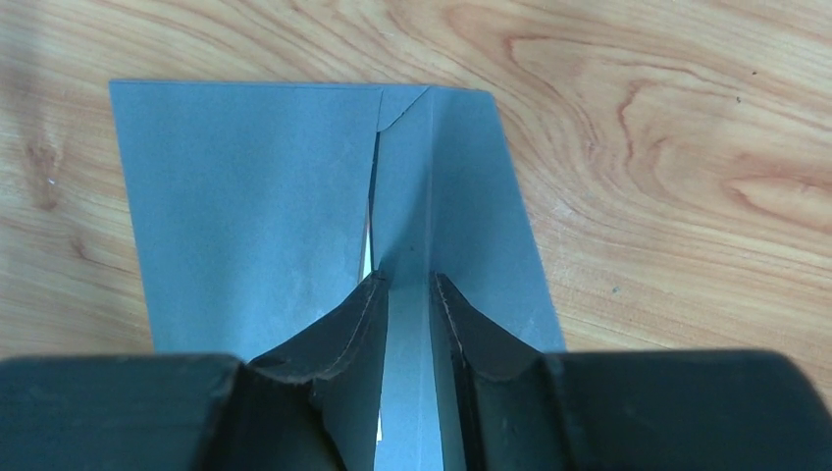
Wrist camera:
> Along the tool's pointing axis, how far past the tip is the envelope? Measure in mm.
about 30 millimetres
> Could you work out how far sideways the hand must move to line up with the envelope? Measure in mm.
left: 44 millimetres
